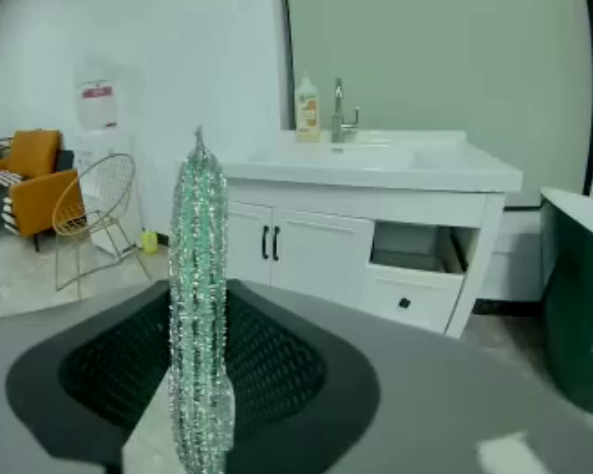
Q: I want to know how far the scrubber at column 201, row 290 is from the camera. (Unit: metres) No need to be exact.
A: about 0.09 metres
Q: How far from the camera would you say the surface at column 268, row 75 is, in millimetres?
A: about 1065 millimetres
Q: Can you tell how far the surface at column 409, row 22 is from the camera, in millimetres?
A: about 930 millimetres
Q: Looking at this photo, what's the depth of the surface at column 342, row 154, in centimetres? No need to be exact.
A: about 107 centimetres
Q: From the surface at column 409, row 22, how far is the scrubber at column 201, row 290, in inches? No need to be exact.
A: about 52 inches
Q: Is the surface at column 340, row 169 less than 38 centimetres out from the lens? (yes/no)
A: no
